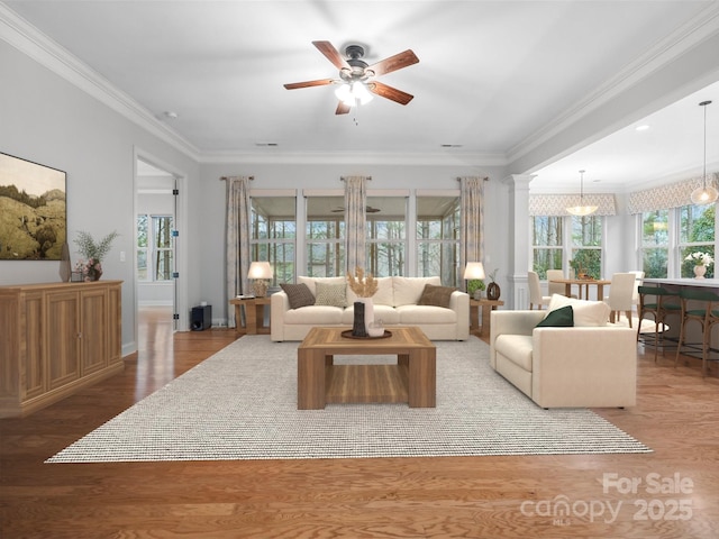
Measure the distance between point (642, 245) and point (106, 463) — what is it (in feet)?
33.0

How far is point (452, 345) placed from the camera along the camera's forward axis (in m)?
5.01

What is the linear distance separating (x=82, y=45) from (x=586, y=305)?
15.7ft

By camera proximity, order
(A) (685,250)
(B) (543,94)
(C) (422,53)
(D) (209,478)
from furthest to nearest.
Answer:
(A) (685,250), (B) (543,94), (C) (422,53), (D) (209,478)

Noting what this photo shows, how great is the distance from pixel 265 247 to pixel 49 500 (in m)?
5.21

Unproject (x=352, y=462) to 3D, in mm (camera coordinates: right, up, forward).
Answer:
(-40, -1054, 2104)

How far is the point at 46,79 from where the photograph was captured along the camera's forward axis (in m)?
3.34

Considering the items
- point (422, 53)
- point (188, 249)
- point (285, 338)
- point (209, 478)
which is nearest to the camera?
point (209, 478)

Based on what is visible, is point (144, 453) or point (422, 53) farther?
point (422, 53)

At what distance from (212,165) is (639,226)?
8969 mm

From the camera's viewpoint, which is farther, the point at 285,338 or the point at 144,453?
the point at 285,338

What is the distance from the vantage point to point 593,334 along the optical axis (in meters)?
2.81

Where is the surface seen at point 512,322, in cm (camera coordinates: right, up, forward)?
(149, -52, 374)

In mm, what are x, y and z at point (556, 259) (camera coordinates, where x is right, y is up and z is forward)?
(4566, 221, 8906)

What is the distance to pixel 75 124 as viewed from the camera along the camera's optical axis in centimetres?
371

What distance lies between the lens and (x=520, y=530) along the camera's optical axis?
5.23ft

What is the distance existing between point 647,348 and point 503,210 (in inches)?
117

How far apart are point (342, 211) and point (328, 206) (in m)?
0.26

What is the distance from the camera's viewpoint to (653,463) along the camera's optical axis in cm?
210

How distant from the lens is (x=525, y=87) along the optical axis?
4039mm

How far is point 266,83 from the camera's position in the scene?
3.97 meters

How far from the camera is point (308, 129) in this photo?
17.6 feet

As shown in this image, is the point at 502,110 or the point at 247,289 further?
the point at 247,289
